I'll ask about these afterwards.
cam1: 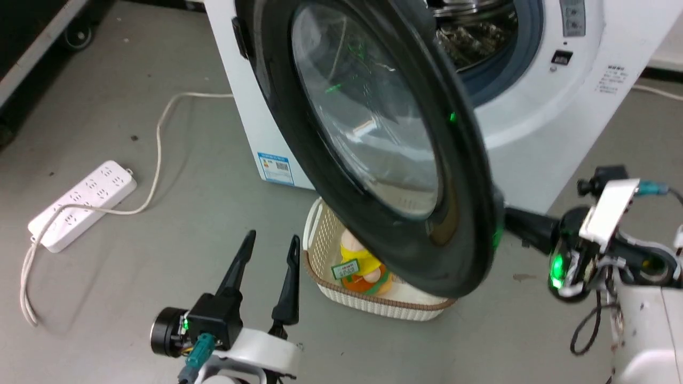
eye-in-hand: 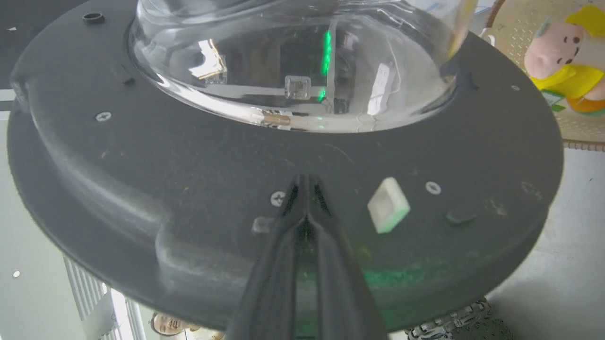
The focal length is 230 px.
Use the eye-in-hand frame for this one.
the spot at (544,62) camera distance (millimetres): 290
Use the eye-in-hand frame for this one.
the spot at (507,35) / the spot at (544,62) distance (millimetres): 112
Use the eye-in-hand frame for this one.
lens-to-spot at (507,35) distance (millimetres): 367
